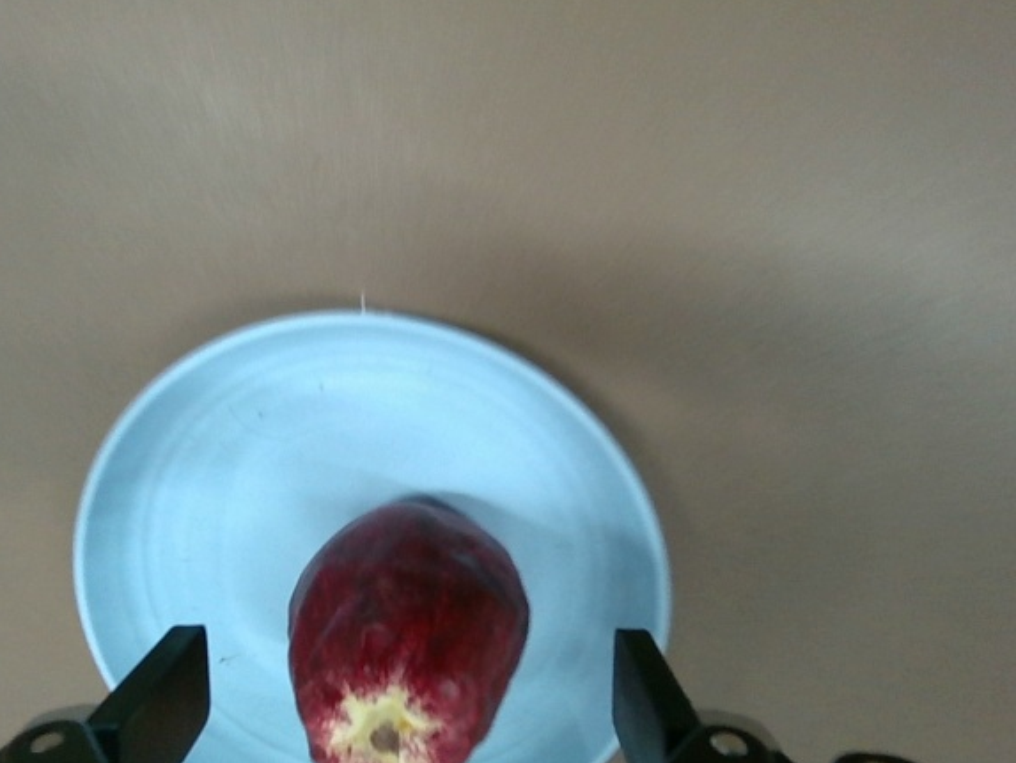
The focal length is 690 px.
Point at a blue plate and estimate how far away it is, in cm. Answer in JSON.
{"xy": [316, 417], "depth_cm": 23.1}
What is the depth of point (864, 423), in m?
0.226
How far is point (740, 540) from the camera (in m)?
0.240
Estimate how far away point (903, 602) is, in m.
0.243
